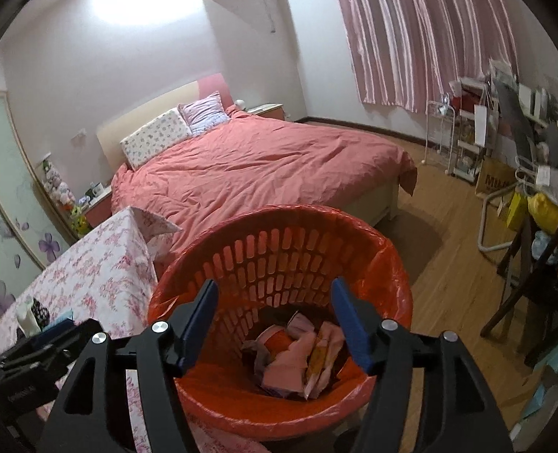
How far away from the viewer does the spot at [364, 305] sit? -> 0.09 m
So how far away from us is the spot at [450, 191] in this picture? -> 1.28 m
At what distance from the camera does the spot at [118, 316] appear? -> 0.21 m
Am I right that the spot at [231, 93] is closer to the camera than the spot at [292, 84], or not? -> yep
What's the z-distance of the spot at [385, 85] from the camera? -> 1.75 m
